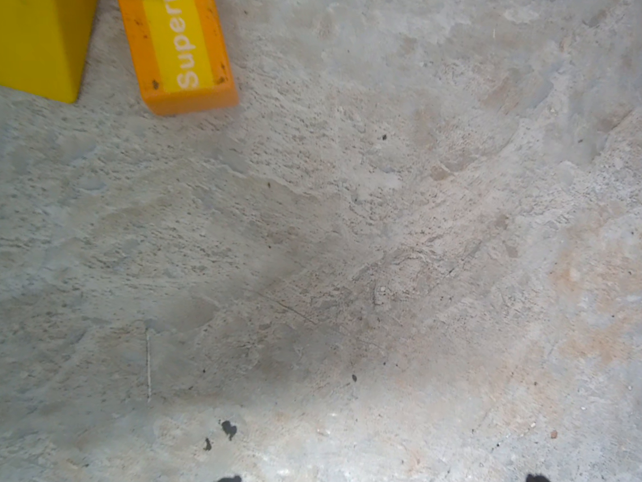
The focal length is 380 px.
Camera distance of the spot at (x=192, y=219)? Tell me briefly.
Answer:
148 millimeters, roughly.
Let me know whether the spot at (x=15, y=278) is farther from the camera than 300 millimeters. True or false?
Answer:
False
Work out how far the spot at (x=230, y=218) is from the camera's viewpoint. Tell me briefly.
Answer:
Estimated at 149 millimeters.
Quick sanity check: the spot at (x=180, y=38) more than 60 millimeters out from the camera? True or false?
Answer:
True
Find the distance between the spot at (x=180, y=38) and the spot at (x=640, y=439). Tell me briefly.
Answer:
Around 251 millimeters, point to point.
For this image, determine the depth of the spot at (x=640, y=439). Tell me briefly.
Answer:
About 156 millimeters.
